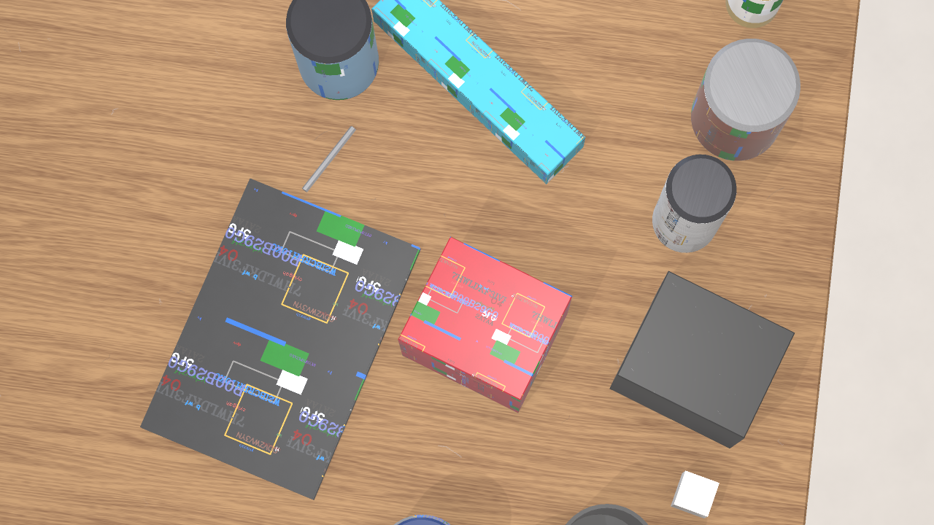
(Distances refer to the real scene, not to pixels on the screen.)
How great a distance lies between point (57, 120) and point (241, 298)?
215 millimetres

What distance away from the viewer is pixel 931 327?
8.620 feet

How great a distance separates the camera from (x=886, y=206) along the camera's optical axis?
2654mm

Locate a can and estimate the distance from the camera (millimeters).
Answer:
(745,99), 1600 millimeters

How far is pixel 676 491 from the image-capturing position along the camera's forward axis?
1.657 metres

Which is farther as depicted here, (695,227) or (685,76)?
(685,76)

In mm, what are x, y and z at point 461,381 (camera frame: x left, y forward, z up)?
(4, 1650, -94)

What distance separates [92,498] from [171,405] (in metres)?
0.097

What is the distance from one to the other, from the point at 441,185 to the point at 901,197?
1.113 meters

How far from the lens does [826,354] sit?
2.622 metres

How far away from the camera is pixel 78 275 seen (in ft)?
5.548

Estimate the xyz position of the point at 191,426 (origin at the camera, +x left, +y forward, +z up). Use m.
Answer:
(0.219, 1.660, -0.130)

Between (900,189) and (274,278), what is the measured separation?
3.973 feet

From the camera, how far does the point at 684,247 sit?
1.664 metres

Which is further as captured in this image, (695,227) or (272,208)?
(272,208)

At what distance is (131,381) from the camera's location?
1.676 metres

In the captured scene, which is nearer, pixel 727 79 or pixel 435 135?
pixel 727 79

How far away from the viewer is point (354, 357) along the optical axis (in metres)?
1.668
